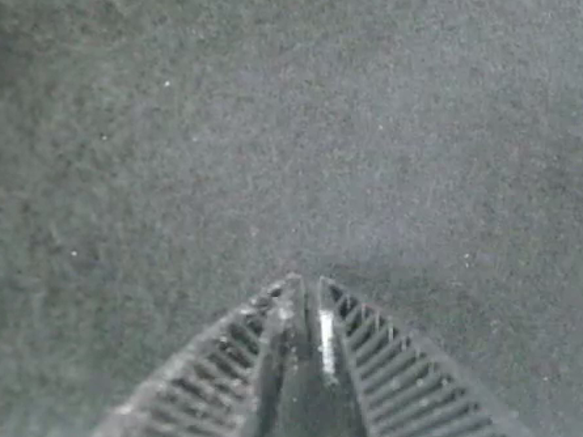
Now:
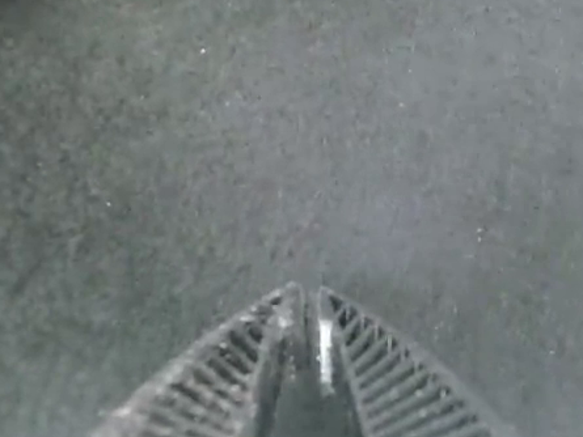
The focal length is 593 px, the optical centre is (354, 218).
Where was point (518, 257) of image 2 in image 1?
[508, 280]
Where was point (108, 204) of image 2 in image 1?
[71, 254]
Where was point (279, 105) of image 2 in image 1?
[250, 136]
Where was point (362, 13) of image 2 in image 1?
[336, 32]
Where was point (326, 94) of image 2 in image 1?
[300, 122]
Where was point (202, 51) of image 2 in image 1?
[166, 85]
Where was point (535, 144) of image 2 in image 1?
[524, 160]
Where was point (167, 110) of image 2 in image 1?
[130, 150]
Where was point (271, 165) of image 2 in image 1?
[244, 201]
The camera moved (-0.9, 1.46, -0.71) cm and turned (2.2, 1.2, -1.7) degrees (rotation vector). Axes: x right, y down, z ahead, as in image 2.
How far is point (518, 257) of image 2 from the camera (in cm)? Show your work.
Same point in image 1: (508, 280)
Lens distortion: small
Without the rotation = (508, 280) rotated by (-2.2, -1.2, 1.7) degrees = (493, 307)
Parallax in y = 307 - 257 = 50 px
Pixels from centre = 307 - 218 = 89 px
Depth = (focal length · move down - pixels from centre · move ahead) / parallax = (593 · 1.46 - 89 · (-0.71)) / 50 = (865.78 - (-63.19)) / 50 = 928.97 / 50 = 18.6 cm
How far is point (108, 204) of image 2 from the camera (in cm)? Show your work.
Same point in image 1: (71, 254)
Lens distortion: small
Without the rotation = (71, 254) rotated by (-2.2, -1.2, 1.7) degrees = (53, 269)
Parallax in y = 269 - 204 = 65 px
Pixels from centre = 269 - 218 = 51 px
Depth = (focal length · move down - pixels from centre · move ahead) / parallax = (593 · 1.46 - 51 · (-0.71)) / 65 = (865.78 - (-36.21)) / 65 = 901.99 / 65 = 13.9 cm
